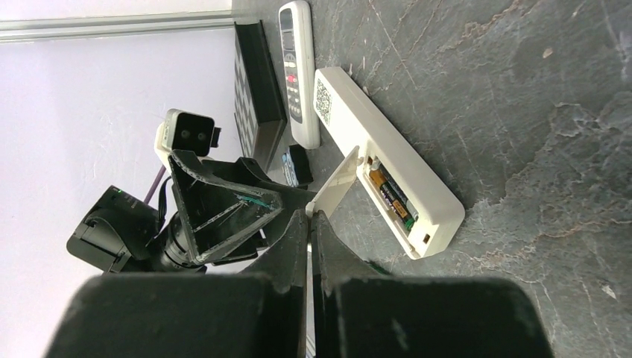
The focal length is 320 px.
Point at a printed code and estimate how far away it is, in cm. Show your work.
Pixel: (323, 97)
Edge pixels: (323, 85), (323, 121)
Size in pixels = 121 - 85 = 36 px
Real size ≈ 2.6 cm
Depth = focal length * real size / size in pixels = 320 * 2.6 / 36 = 23.1 cm
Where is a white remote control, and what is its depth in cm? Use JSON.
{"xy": [295, 67], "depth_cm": 29.4}
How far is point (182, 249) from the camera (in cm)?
29.5
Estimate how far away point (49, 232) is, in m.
0.658
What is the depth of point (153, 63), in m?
0.737
